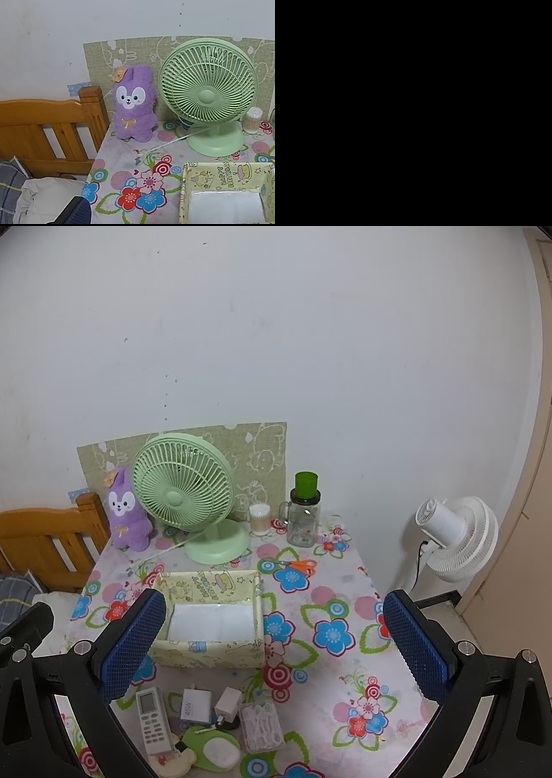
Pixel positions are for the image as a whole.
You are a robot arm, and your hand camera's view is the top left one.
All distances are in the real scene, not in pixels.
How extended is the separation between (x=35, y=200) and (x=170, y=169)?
0.438 metres

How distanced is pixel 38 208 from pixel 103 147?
28.5cm

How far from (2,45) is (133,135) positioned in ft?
1.997

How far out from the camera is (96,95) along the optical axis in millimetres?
711

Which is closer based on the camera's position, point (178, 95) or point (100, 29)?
point (178, 95)

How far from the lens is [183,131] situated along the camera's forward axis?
27.45 inches

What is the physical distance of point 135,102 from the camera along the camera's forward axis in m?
0.644

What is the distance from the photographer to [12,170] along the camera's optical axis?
0.901m

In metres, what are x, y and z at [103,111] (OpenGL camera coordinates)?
(-0.114, 0.004, -0.756)

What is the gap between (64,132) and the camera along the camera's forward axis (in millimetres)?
836

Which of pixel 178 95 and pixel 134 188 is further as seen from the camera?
pixel 134 188

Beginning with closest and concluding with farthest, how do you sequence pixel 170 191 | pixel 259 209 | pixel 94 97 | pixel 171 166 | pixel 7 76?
pixel 259 209
pixel 170 191
pixel 171 166
pixel 94 97
pixel 7 76

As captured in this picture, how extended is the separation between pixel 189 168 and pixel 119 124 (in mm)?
296

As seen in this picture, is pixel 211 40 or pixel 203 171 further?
pixel 203 171

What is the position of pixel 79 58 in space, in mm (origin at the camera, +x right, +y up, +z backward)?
(-193, 172, -698)

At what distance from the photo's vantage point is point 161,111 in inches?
29.57

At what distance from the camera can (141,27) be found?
613mm

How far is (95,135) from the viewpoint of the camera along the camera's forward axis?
31.47 inches

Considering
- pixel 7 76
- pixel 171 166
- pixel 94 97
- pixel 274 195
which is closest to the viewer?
pixel 274 195

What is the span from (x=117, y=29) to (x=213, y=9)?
278 mm

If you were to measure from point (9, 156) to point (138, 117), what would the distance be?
2.544ft

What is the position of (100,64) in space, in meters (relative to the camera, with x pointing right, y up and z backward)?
(-0.120, 0.151, -0.698)

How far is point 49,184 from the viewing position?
2.215ft
